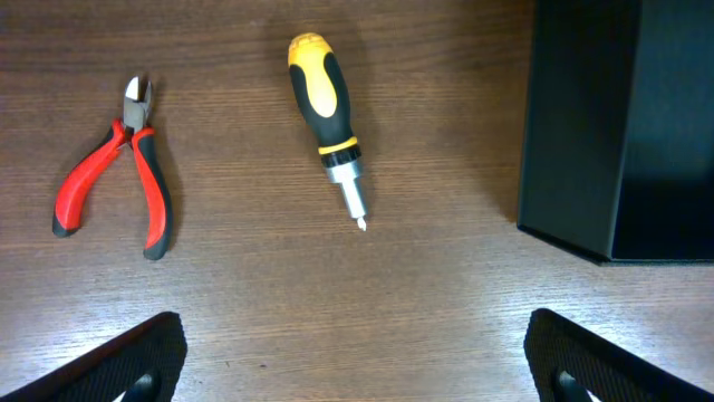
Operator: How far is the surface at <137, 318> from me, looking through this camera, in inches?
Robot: Roughly 9.6 inches
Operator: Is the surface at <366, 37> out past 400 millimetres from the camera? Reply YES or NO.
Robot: NO
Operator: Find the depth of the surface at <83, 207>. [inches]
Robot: Roughly 9.1 inches
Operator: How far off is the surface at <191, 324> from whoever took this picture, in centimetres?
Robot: Roughly 24.6 centimetres
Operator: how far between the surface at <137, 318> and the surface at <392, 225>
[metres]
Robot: Roughly 0.184 metres
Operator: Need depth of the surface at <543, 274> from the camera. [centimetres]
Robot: Roughly 25.3 centimetres
